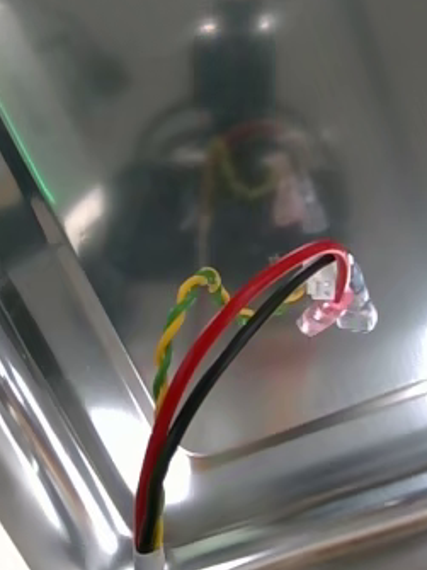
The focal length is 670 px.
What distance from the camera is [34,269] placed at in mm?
187

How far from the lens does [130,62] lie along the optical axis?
0.551 feet

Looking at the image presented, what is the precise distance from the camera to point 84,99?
17.1cm

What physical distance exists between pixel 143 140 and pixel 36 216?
0.121 feet

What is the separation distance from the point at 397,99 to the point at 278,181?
3.5 centimetres

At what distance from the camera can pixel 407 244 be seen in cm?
18.2

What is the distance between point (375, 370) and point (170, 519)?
0.260 ft

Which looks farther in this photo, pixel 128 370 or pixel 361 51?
pixel 128 370

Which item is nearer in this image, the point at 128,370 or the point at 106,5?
the point at 106,5

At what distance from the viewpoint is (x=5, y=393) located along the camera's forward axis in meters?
0.195

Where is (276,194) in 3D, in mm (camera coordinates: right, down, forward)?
(16, -24, 178)

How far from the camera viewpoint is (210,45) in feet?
0.545

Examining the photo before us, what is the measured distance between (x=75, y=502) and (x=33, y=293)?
0.068 metres

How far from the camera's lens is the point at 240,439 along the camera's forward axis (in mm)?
203

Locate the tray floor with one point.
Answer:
[405, 33]

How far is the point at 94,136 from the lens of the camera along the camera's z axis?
0.174 meters

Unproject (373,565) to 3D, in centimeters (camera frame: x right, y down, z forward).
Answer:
(4.5, 7.9, 19.6)
